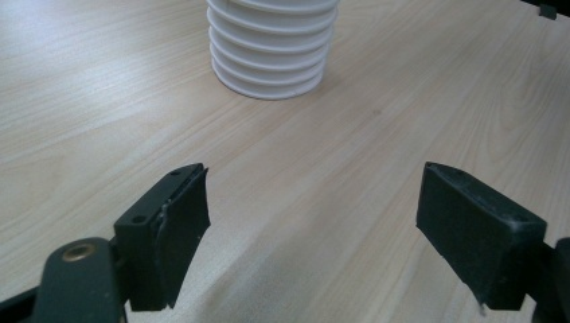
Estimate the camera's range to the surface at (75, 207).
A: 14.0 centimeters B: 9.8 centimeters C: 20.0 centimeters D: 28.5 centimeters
A
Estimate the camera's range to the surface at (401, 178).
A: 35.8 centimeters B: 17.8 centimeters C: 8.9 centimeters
B
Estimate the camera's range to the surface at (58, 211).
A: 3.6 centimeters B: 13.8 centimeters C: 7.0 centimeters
B
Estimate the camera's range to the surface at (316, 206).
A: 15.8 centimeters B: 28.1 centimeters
A
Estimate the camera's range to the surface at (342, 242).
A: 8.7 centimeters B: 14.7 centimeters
B
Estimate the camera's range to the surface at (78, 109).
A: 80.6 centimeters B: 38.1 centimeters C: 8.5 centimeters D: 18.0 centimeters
D
